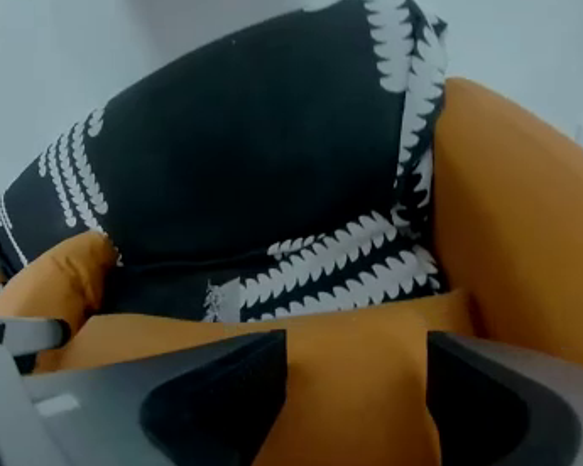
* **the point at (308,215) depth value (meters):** 0.32
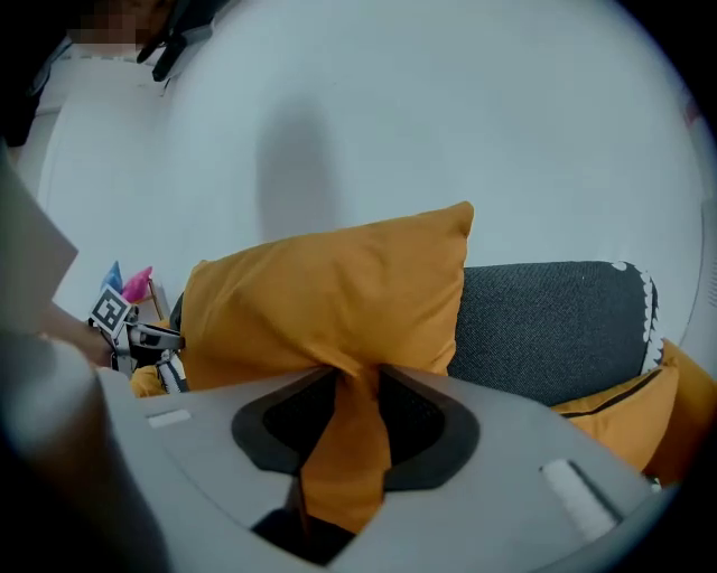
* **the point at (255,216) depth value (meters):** 0.34
